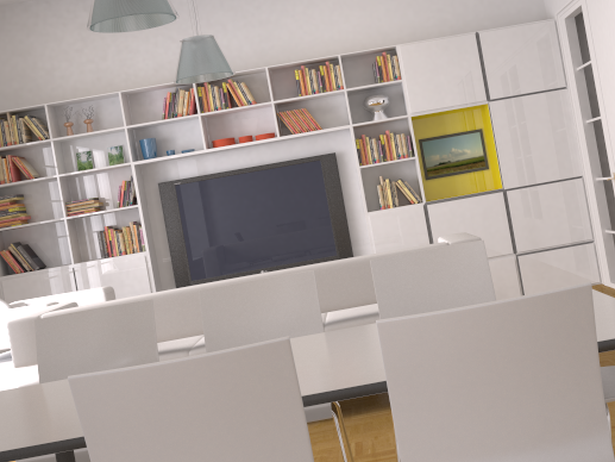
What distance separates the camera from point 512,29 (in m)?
9.47

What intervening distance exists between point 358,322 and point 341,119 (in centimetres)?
433

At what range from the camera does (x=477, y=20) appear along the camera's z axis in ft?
32.4

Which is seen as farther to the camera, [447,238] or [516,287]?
[516,287]

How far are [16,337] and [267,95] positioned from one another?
179 inches

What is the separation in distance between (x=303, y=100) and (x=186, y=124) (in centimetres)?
112

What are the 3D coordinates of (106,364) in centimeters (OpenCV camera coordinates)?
(-79, 53, 431)

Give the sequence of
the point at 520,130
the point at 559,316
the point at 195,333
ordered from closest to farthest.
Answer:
the point at 559,316
the point at 195,333
the point at 520,130

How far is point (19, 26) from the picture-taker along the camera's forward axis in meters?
10.1

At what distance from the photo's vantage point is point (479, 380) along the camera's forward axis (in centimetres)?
228

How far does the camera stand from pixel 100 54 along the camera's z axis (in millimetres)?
10042

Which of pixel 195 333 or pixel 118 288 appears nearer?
pixel 195 333

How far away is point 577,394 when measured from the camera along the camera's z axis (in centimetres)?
231

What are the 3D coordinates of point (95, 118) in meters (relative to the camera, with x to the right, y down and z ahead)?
(-1.95, -1.05, 9.98)

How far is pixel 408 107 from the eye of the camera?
376 inches

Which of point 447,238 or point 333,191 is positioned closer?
point 447,238

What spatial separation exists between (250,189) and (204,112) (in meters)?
0.83

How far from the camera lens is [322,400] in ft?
8.85

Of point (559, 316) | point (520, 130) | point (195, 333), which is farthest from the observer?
point (520, 130)

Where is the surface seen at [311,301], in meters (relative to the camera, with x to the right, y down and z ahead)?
(0.02, 0.28, 4.28)

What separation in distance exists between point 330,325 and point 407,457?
3.49 meters

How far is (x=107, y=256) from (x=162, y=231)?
547 millimetres

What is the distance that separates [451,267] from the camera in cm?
428
